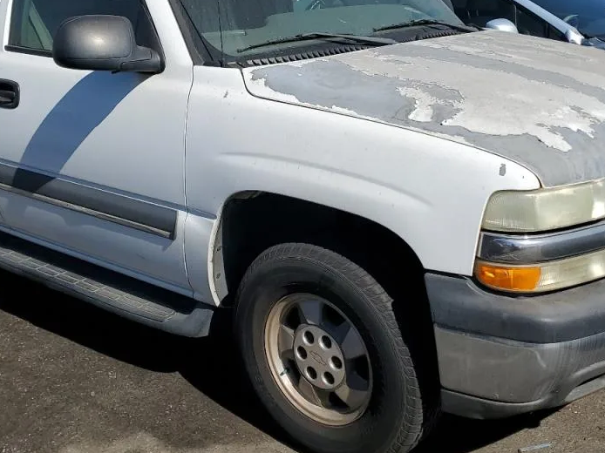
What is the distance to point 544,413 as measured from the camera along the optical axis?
3.80 meters

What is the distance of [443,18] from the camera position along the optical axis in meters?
4.33

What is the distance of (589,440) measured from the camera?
3591mm

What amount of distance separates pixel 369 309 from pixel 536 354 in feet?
1.81

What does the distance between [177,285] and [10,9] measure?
1.49 meters

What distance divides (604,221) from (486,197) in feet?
1.43

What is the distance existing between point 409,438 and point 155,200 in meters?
1.30

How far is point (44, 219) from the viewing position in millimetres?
4100

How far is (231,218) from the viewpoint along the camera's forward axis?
346 cm

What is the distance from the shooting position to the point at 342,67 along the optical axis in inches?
133

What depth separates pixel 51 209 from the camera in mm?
4029

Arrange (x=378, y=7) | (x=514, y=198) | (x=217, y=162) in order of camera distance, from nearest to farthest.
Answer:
(x=514, y=198) < (x=217, y=162) < (x=378, y=7)

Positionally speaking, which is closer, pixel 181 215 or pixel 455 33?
pixel 181 215

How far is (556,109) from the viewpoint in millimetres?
3070

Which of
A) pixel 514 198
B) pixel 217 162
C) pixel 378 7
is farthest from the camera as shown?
pixel 378 7

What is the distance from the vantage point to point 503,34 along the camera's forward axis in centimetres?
435

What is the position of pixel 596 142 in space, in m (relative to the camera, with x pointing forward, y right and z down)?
(2.93, 0.92, -0.26)

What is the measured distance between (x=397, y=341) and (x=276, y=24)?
1405 mm

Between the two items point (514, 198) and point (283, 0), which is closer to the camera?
point (514, 198)

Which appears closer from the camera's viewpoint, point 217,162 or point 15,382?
point 217,162

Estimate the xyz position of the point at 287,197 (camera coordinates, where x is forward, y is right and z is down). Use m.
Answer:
(3.21, -0.05, -0.10)

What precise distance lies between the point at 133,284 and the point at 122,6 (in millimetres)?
1153

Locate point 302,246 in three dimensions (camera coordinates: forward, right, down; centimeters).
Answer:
(321, 0, 7)
